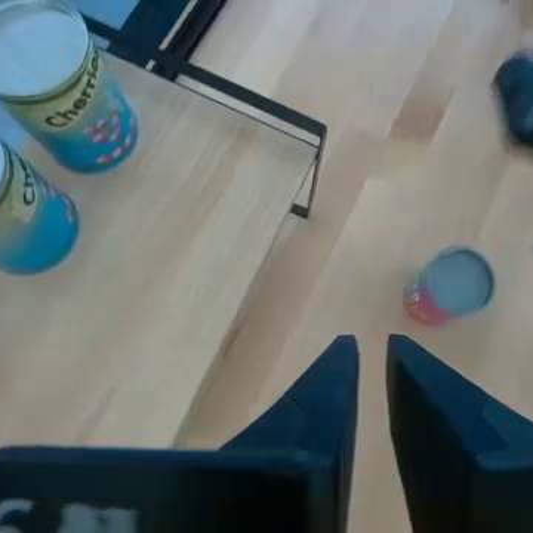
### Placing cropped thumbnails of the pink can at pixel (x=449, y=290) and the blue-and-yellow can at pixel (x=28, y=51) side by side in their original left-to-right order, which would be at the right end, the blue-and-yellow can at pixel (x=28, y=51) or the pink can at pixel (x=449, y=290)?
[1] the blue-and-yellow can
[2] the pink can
[2] the pink can

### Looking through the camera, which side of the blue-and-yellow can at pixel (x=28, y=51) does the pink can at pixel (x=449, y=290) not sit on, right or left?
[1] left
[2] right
[1] left

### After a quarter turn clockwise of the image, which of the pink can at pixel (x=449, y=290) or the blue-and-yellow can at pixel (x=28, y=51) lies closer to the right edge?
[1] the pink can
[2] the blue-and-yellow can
[2] the blue-and-yellow can

